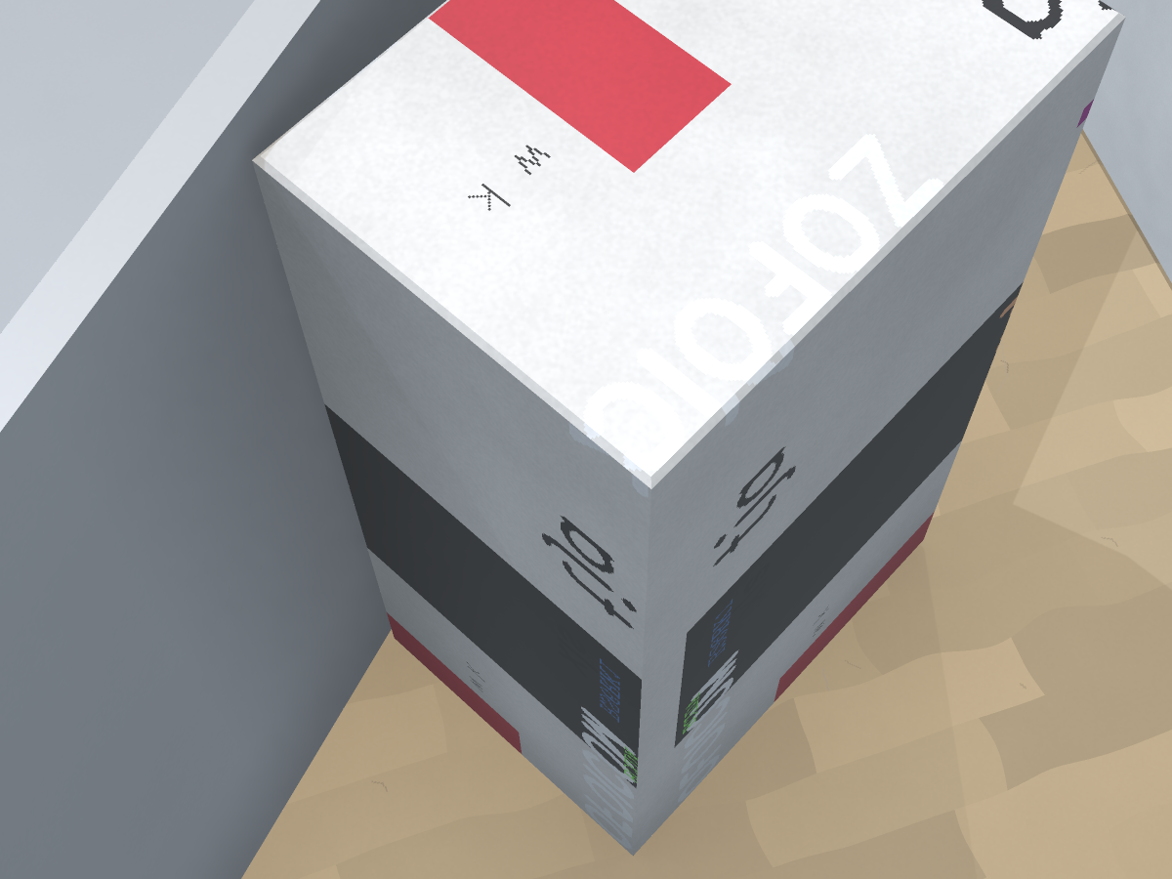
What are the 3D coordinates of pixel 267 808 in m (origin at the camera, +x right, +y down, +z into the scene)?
(-0.060, 0.069, 0.339)

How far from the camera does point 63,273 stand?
0.20m

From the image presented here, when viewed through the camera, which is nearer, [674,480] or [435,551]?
[674,480]

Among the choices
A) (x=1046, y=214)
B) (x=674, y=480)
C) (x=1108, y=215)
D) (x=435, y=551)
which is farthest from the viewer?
(x=1108, y=215)

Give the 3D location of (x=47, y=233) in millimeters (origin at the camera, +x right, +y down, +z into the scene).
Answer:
(-120, -46, 405)

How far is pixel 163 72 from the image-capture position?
0.42m

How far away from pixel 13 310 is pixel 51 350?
0.685 feet

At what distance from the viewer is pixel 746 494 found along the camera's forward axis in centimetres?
23.2

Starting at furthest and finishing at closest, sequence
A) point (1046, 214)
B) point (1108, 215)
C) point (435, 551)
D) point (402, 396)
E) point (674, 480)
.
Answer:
1. point (1108, 215)
2. point (435, 551)
3. point (1046, 214)
4. point (402, 396)
5. point (674, 480)

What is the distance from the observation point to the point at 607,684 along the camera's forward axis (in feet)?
0.88

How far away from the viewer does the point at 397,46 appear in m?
0.23

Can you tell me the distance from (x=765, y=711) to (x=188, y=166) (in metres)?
0.19

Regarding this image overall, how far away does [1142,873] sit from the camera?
0.34 meters

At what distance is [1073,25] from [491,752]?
0.616 feet

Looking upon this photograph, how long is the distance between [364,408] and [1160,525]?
19.0 cm

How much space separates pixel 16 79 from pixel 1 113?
0.01 meters

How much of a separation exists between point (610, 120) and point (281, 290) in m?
0.06

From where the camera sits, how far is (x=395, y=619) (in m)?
0.35

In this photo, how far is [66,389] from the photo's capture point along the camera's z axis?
0.20m

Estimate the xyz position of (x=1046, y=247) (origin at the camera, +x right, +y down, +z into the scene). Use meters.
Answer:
(0.103, -0.043, 0.404)

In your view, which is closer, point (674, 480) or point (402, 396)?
point (674, 480)

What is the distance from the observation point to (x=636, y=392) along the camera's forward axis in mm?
202

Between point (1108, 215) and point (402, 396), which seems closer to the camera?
point (402, 396)
